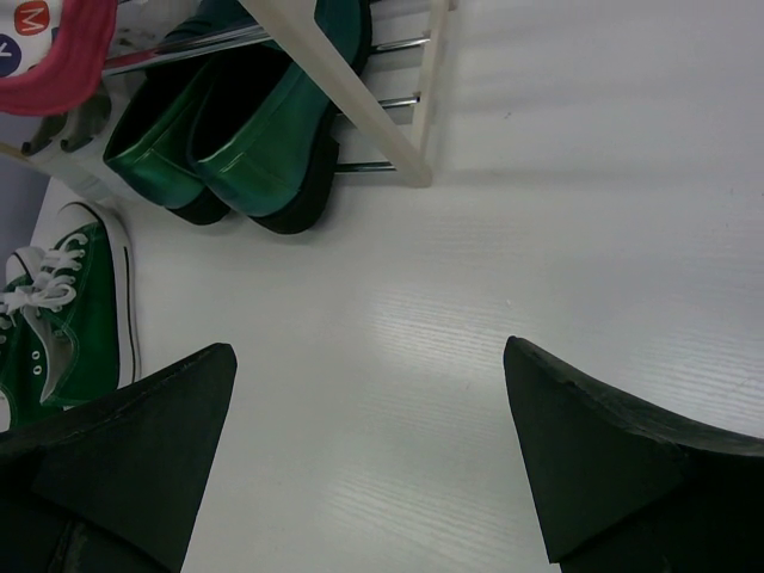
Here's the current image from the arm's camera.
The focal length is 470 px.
Question: Tell me whether the jaws would still fall short of the chrome rod at pixel column 375, row 166 once pushed 5.1 inches along their axis. (yes/no)
Answer: yes

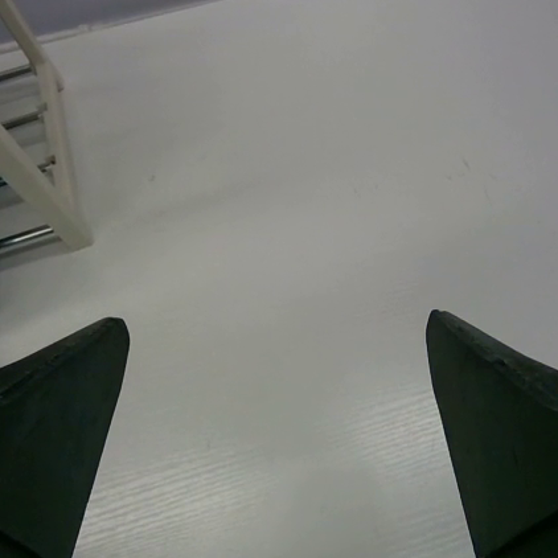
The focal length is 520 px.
Question: Tell me whether the jaws would still fall short of the chrome rod at pixel column 24, row 237 once pushed 3.2 inches along their axis. (yes/no)
Answer: yes

